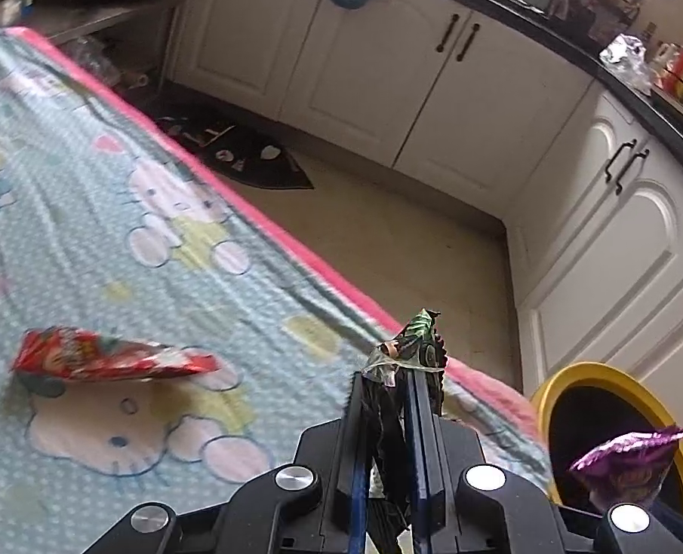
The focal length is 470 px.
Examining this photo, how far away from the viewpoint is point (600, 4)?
132.4 cm

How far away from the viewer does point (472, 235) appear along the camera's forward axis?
1.560m

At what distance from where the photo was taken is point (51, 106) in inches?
13.91

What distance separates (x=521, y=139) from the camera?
1.325 meters

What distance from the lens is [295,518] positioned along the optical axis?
7.2 centimetres

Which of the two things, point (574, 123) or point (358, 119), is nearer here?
point (574, 123)

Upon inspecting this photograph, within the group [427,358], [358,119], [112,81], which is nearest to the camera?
[427,358]

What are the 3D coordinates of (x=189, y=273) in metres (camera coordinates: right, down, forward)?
(-0.098, -0.002, 0.289)

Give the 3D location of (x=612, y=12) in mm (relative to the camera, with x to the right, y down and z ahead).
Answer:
(994, -1011, 1323)

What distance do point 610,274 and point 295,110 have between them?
1.072 metres

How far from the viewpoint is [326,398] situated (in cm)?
26.7

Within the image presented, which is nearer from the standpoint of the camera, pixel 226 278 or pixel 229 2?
pixel 226 278

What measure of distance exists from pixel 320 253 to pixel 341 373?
3.223 feet

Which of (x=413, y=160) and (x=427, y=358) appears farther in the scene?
(x=413, y=160)

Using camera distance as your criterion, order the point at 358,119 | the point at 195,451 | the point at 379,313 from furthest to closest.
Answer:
1. the point at 358,119
2. the point at 379,313
3. the point at 195,451

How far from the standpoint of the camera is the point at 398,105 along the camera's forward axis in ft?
4.448

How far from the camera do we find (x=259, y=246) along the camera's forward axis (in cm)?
33.0

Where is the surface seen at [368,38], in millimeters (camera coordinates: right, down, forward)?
(68, -697, 1235)

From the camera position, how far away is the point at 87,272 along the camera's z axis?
25.7 centimetres

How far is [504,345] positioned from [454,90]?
0.764m

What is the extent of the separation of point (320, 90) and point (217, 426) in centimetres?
132.1

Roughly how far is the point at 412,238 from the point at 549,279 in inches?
19.10

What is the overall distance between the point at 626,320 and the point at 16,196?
873mm
